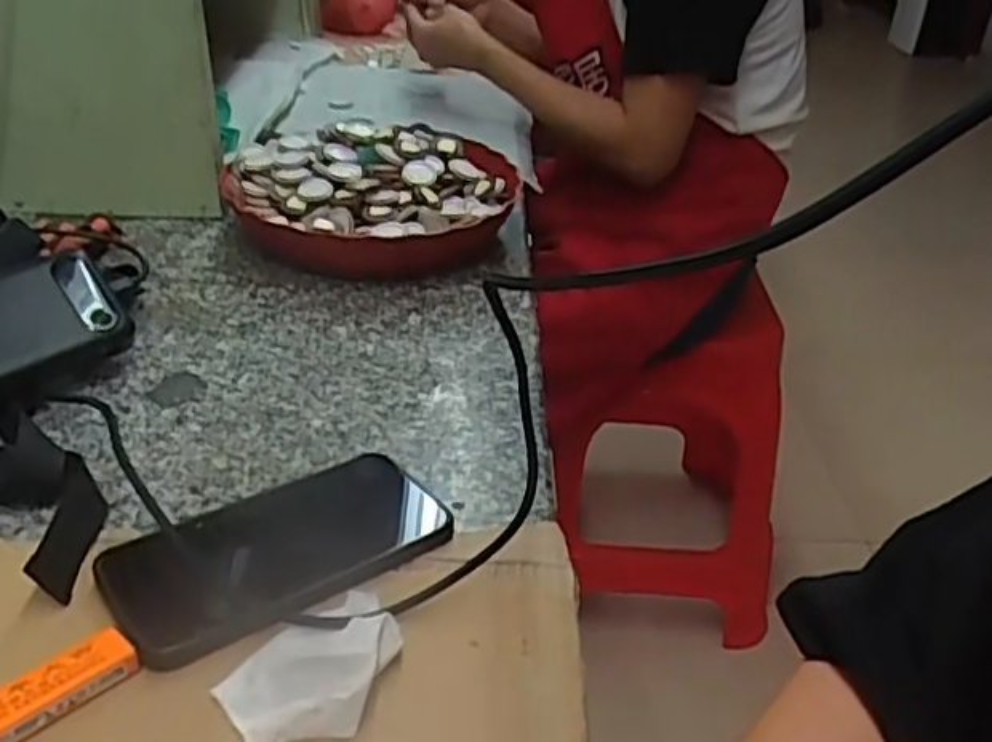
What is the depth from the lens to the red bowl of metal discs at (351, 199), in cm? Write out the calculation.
Opposite edges: (218, 185), (515, 205)
Real size across the view ≈ 25.9 cm
Apparent size = √((515 − 218)² + (205 − 185)²) = 298 px
Focal length ≈ 920 px
Distance = focal length × real size ÷ apparent size = 920 × 25.9 ÷ 298 = 80.0 cm
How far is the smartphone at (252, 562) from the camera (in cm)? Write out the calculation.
Opposite edges: (116, 624), (420, 484)
Real size across the view ≈ 17.0 cm
Apparent size = √((420 − 116)² + (624 − 484)²) = 335 px
Distance = focal length × real size ÷ apparent size = 920 × 17.0 ÷ 335 = 46.7 cm
